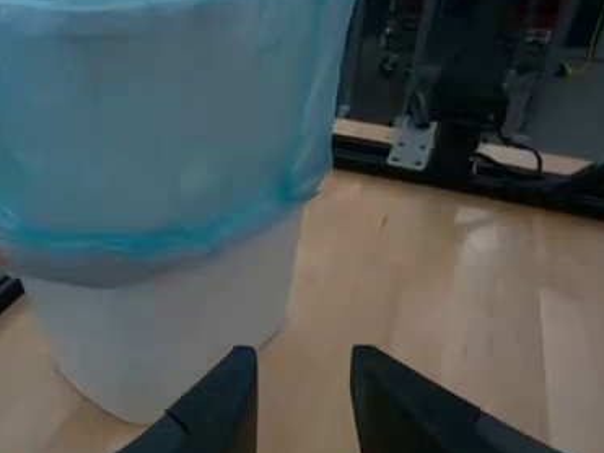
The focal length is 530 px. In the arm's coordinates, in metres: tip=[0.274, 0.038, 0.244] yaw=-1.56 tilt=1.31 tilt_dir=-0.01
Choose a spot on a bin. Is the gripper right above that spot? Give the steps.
Bin: pixel (178, 331)
Spot straight below the gripper: below the picture
Error right in the picture ≈ -0.055 m
Error up in the picture ≈ 0.183 m
Picture right, in the arm's axes = (cos(yaw), sin(yaw)) = (cos(-1.56), sin(-1.56)) = (0.011, -1.000)
Picture up, in the arm's axes = (-sin(yaw), cos(yaw)) = (1.000, 0.011)
Move = error right * picture right + error up * picture up = -0.055 * (0.011, -1.000) + 0.183 * (1.000, 0.011) = (0.182, 0.057) m
Target = tip + move = (0.274, 0.038) + (0.182, 0.057) = (0.456, 0.095) m
Length of the move = sqrt(0.182^2 + 0.057^2) = 0.191 m
Lined up (within 0.02 m)? 0.191 >= 0.02, so no
